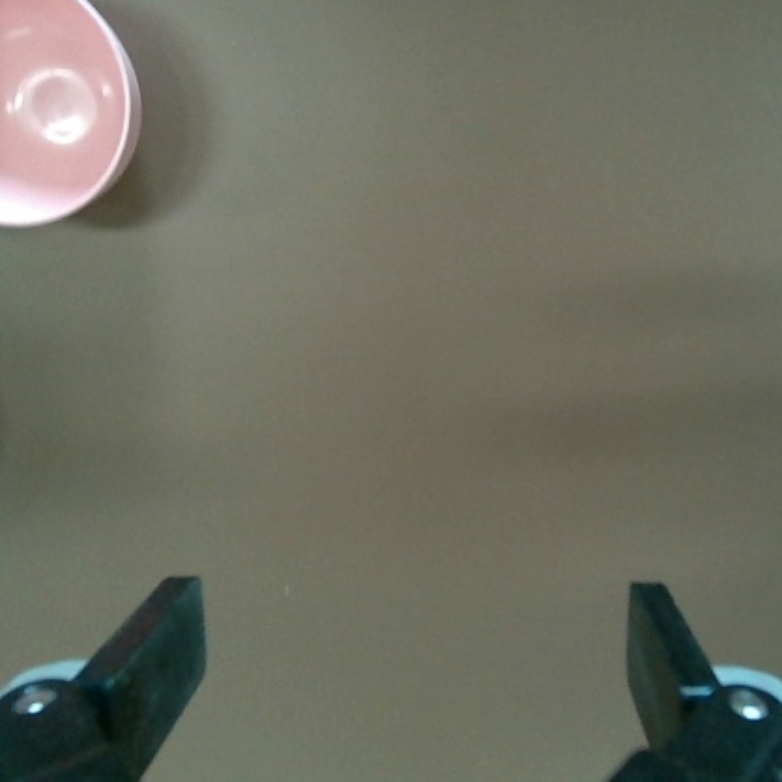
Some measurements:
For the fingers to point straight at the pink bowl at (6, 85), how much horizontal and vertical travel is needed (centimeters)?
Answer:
Left: 26.0 cm; up: 17.6 cm
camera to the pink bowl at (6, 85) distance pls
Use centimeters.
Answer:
42.3 cm
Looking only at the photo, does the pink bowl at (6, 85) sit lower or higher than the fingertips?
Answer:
Higher
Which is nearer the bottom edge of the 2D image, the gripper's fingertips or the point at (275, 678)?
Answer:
The point at (275, 678)
